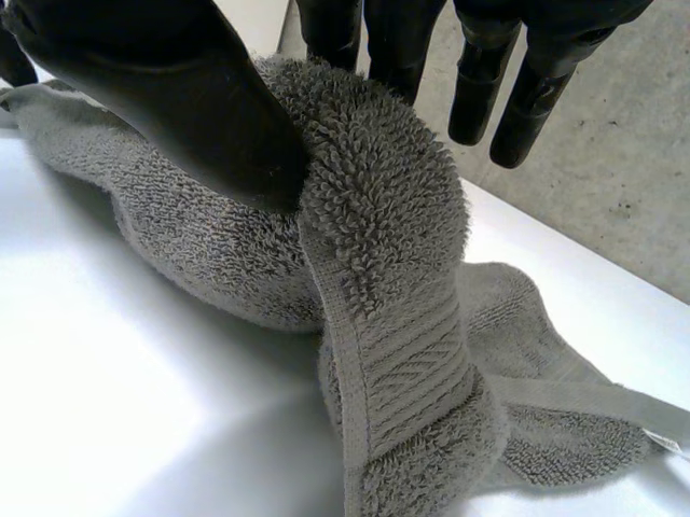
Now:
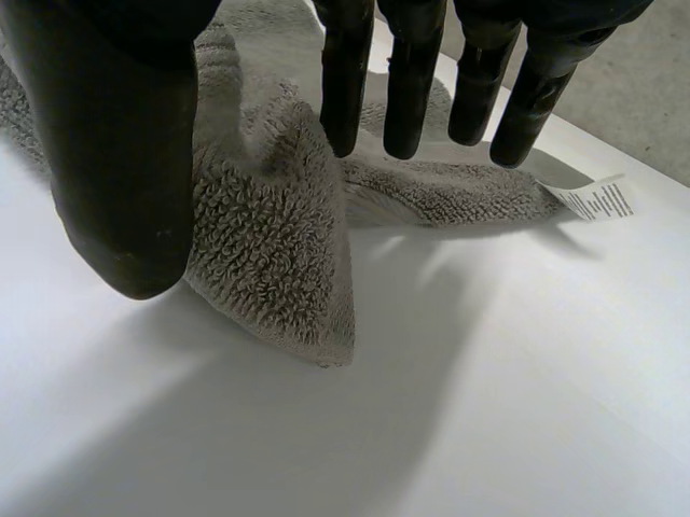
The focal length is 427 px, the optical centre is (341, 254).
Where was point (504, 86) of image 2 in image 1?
[578, 243]
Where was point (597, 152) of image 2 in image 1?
[689, 323]
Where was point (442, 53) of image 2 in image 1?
[514, 206]
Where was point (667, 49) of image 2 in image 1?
out of view
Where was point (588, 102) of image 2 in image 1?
[672, 267]
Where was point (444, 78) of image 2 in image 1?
[518, 236]
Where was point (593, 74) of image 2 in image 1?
[676, 241]
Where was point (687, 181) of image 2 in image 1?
out of view
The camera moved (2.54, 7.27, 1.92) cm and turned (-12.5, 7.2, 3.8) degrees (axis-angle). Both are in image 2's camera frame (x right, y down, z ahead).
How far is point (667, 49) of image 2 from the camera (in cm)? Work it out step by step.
Same point in image 1: out of view, so can't triangulate
Estimated depth: about 51.9 cm
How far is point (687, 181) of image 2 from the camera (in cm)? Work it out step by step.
Same point in image 1: out of view, so can't triangulate
Estimated depth: about 55.6 cm
